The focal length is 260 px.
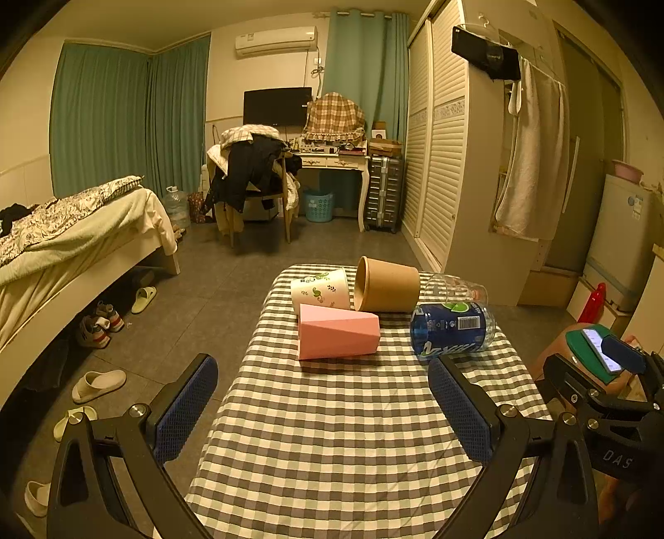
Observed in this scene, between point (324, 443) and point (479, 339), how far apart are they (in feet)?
0.76

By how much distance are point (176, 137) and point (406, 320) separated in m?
3.48

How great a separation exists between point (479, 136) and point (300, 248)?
147.0 centimetres

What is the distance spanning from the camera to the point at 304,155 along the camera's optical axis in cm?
209.3

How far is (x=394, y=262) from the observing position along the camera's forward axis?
1.79 meters

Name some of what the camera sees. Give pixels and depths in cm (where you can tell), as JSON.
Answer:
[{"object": "pink cup", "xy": [338, 337], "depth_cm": 29.0}, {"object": "clear glass", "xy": [457, 287]}, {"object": "brown paper cup", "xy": [388, 285], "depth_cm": 36.1}, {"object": "cut-off blue-labelled bottle", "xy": [452, 330], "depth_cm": 28.5}, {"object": "white cup", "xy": [321, 289], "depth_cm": 36.0}]

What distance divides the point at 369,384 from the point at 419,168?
205.6cm

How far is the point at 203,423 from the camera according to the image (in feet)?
2.24

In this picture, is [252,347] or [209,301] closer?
[252,347]

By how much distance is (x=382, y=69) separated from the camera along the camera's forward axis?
1859 millimetres

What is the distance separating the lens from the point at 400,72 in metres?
1.83

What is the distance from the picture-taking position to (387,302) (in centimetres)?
37.0

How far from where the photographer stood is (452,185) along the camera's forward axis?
1249mm

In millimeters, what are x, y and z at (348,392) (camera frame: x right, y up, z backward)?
(29, -122, -269)

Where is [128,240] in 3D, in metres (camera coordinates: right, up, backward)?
(-1.008, 0.224, -1.032)

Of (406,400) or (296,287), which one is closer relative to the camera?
(406,400)

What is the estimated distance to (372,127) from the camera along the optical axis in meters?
2.21

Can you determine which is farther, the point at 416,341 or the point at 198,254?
the point at 198,254
